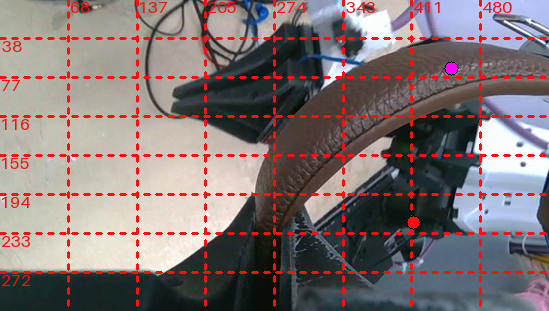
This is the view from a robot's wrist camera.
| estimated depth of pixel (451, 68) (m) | 0.10 |
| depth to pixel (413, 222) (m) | 0.58 |
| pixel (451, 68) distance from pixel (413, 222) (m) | 0.52 |
